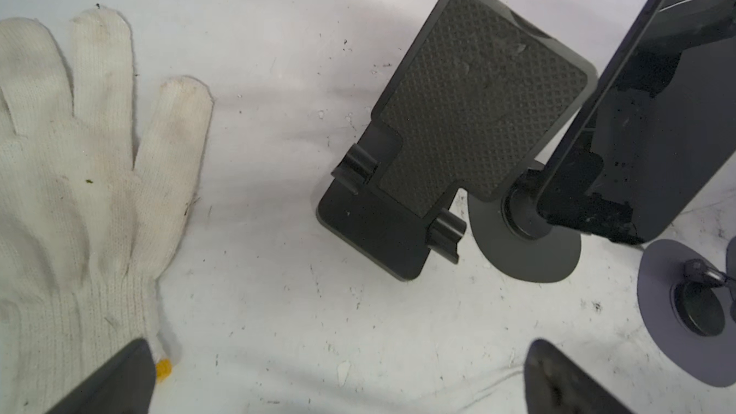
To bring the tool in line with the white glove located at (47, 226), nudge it left.
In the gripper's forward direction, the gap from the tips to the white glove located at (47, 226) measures 8.4 centimetres.
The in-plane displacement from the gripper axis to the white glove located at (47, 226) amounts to 14.6 centimetres left and 2.4 centimetres down.
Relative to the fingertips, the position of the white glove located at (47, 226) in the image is higher.
